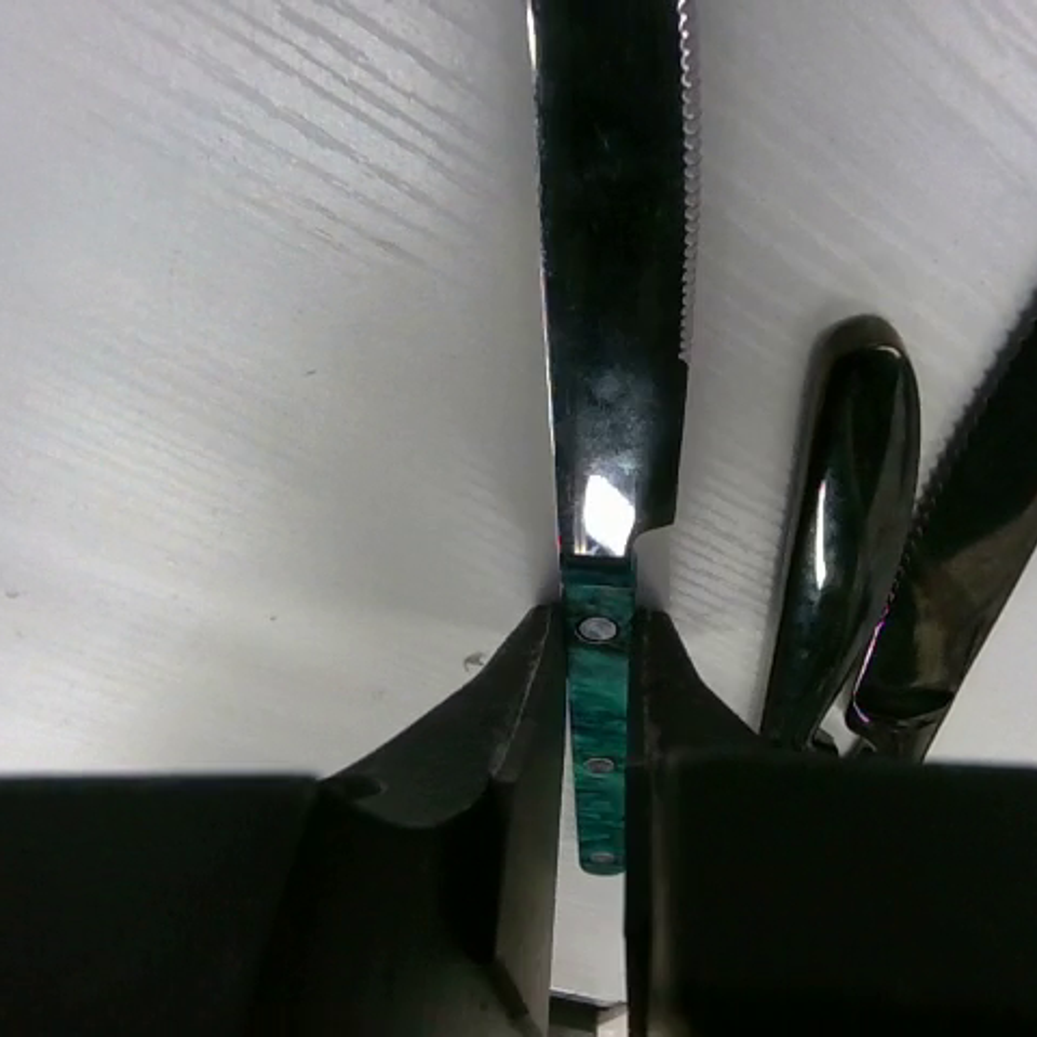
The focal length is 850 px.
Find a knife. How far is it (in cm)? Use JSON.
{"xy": [614, 63], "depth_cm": 8.0}
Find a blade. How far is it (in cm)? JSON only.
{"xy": [1020, 441], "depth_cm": 11.4}
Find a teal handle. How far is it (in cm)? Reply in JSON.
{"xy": [599, 588], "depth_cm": 12.9}
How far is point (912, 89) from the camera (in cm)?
8.5
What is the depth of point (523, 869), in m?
0.088
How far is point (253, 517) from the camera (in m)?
0.131
